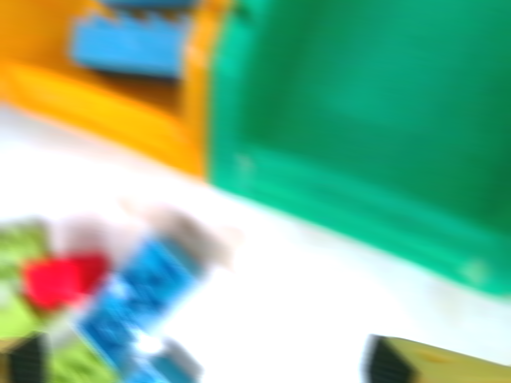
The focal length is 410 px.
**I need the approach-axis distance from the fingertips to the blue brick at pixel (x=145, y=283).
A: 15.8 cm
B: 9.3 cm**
B

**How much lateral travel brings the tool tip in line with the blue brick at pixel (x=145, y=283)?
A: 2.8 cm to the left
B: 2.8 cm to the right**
A

